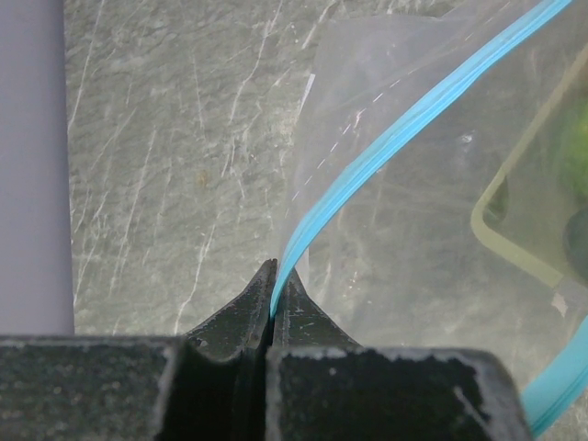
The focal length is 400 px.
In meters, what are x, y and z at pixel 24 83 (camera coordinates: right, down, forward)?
(-0.320, -0.163, 0.468)

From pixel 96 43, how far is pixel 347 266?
1.317 feet

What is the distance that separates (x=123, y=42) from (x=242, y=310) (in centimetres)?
47.1

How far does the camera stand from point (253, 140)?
0.400 meters

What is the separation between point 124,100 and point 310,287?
0.996 ft

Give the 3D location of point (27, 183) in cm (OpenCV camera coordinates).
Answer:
(-30.9, -4.3, 45.8)

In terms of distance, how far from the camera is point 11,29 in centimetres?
46.0

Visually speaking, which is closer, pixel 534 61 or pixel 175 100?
pixel 534 61

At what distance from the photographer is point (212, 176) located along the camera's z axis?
0.414m

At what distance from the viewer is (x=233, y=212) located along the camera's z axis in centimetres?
40.4

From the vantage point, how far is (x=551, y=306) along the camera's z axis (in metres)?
0.307

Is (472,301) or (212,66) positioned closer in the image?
(472,301)

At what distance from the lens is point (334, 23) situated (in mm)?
376

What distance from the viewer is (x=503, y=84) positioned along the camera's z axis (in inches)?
12.80

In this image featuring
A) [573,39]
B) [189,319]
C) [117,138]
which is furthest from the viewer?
[117,138]

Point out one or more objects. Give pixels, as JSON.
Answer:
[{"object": "clear zip-top bag", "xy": [386, 211]}]

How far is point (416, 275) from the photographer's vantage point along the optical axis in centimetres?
34.2
